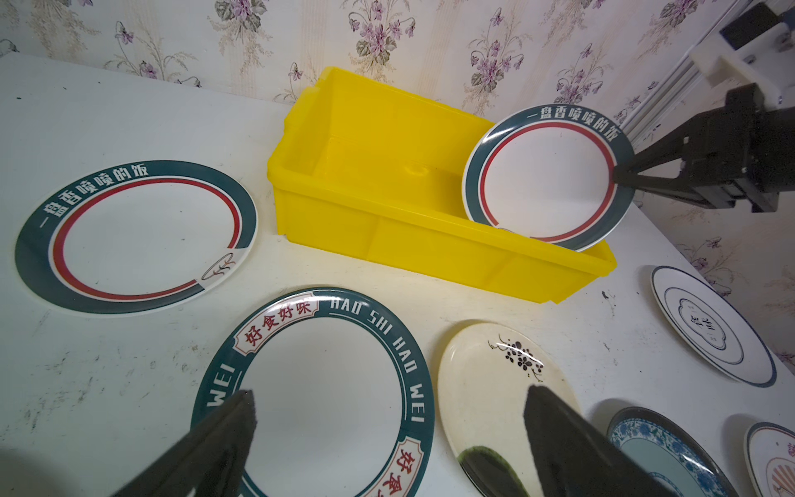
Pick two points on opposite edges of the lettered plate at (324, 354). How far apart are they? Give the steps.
Actual span ≈ 18.1 cm
Opposite edges: (198, 392), (432, 392)
Span in pixels = 432 − 198 = 234 px
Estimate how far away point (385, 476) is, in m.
0.21
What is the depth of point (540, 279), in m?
0.32
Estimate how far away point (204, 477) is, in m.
0.07
